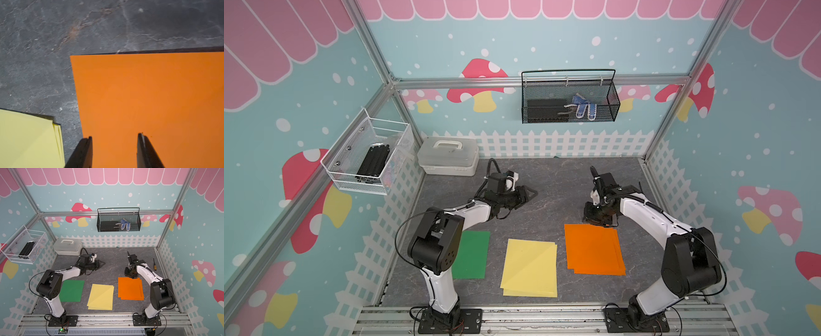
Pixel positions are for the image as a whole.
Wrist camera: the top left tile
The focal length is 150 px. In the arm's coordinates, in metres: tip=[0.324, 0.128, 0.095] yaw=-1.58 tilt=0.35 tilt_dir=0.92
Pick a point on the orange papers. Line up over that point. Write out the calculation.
Orange papers: at (193, 116)
Where the gripper would land: (134, 91)
Offset right in the image ≈ 0.063 m
Offset up in the image ≈ -0.019 m
Image right, in the arm's axes = (cos(yaw), sin(yaw)) = (cos(-1.58), sin(-1.58)) = (-0.009, -1.000)
Image up, in the arm's axes = (-sin(yaw), cos(yaw)) = (1.000, -0.009)
Move = offset right · image right + offset up · image up = 0.063 · (-0.009, -1.000) + (-0.019) · (1.000, -0.009) = (-0.020, -0.063) m
Target = tip + move = (0.324, 0.128) + (-0.020, -0.063) = (0.304, 0.065) m
Distance to move = √((-0.020)² + (-0.063)²) = 0.066 m
Lined up to begin with (within 0.02 m)? 0.066 ≥ 0.02, so no
